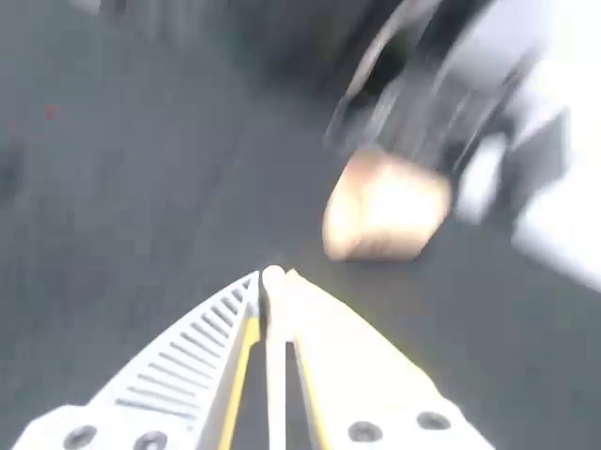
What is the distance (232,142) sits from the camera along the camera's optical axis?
1.619ft

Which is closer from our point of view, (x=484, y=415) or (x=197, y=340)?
(x=197, y=340)

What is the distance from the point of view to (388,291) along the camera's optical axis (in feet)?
1.477

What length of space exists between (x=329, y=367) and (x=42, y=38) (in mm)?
570

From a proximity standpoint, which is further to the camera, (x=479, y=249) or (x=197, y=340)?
(x=479, y=249)

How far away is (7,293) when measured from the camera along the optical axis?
0.336 metres

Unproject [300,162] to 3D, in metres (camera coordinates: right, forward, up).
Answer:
(0.001, 0.511, 0.074)

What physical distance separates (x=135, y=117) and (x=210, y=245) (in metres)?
0.175

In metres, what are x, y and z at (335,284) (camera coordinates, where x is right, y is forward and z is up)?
(0.036, 0.435, -0.062)

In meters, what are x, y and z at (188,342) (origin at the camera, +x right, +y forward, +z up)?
(-0.026, 0.098, -0.027)

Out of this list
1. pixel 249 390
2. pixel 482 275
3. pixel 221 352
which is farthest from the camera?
pixel 482 275

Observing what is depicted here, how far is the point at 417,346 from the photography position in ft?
1.401

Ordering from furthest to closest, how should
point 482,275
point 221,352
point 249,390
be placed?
point 482,275
point 249,390
point 221,352

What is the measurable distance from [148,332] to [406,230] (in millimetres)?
252

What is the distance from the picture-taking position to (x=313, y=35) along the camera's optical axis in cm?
56.9

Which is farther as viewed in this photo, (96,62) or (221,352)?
(96,62)

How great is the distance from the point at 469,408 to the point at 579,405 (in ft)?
0.448

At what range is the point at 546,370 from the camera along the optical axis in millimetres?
454

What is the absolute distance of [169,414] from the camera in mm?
76

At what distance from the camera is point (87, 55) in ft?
1.655

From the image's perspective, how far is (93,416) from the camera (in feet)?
0.239

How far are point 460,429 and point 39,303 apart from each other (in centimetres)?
35.9

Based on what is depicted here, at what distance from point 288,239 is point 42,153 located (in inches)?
9.89
